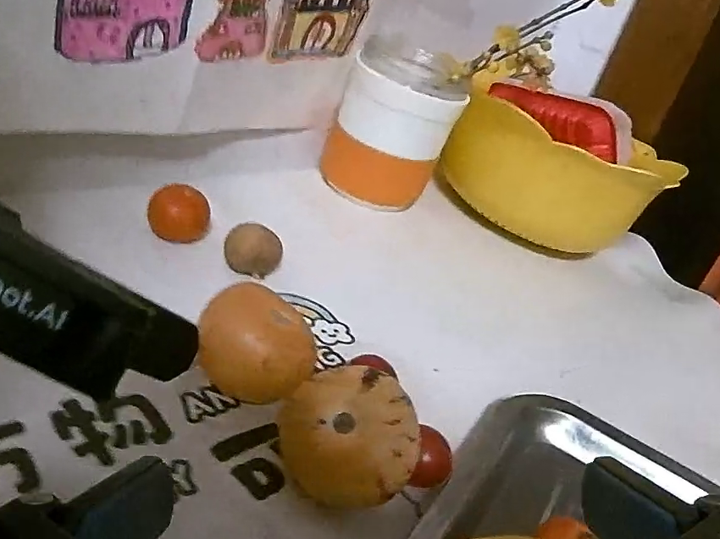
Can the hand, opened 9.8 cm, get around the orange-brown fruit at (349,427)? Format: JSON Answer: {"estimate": true}
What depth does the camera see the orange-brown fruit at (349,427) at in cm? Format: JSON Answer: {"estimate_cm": 20.4}
